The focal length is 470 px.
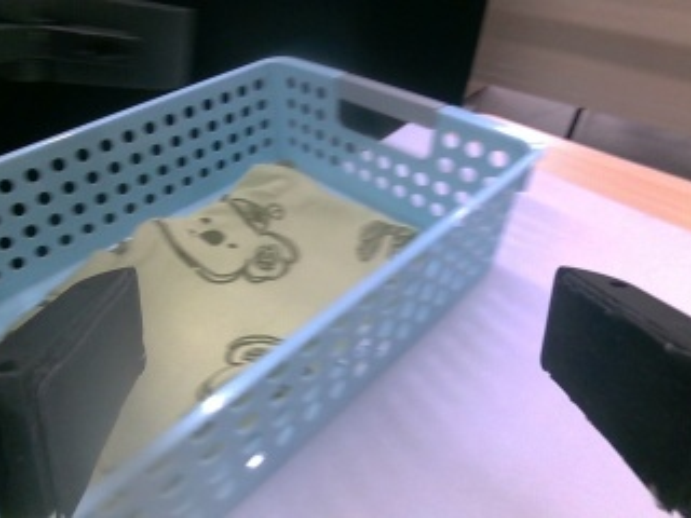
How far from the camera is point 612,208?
33.2 centimetres

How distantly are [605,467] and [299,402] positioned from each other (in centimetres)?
13.2

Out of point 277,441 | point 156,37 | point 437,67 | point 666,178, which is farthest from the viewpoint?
point 437,67

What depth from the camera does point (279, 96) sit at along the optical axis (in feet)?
1.145

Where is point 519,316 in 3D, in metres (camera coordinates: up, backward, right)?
(-0.031, -0.263, 0.093)

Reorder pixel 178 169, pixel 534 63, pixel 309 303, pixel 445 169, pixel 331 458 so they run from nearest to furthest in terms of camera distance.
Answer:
1. pixel 331 458
2. pixel 309 303
3. pixel 445 169
4. pixel 178 169
5. pixel 534 63

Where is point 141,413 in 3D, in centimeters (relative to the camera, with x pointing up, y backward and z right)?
(-6.8, -19.9, -9.0)

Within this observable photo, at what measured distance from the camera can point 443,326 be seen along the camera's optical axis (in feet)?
0.843

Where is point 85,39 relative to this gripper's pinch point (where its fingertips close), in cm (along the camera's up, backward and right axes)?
(6.9, -1.0, -7.0)

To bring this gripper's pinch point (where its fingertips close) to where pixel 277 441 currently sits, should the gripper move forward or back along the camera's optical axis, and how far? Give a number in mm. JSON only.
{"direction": "forward", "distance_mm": 67}

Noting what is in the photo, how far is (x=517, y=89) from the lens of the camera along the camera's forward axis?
4.560 feet

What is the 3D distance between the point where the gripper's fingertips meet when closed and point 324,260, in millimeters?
156

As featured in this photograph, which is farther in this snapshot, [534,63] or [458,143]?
[534,63]

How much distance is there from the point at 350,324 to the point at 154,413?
0.101 meters

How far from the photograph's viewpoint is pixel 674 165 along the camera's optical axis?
1.484 meters

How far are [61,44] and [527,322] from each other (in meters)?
0.241

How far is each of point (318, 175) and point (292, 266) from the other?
0.120 m

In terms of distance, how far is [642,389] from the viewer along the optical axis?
7.6 centimetres

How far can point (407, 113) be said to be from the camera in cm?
28.3

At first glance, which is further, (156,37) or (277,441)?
(277,441)

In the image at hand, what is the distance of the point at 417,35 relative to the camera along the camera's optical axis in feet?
3.808

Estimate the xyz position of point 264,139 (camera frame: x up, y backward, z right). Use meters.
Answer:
(0.094, -0.362, -0.064)

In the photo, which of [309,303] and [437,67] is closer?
[309,303]

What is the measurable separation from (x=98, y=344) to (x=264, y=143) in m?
0.318

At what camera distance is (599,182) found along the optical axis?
0.391 metres

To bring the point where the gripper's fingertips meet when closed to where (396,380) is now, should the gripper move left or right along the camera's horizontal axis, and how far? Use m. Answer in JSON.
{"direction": "right", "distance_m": 0.026}

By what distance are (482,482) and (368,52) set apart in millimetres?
1230
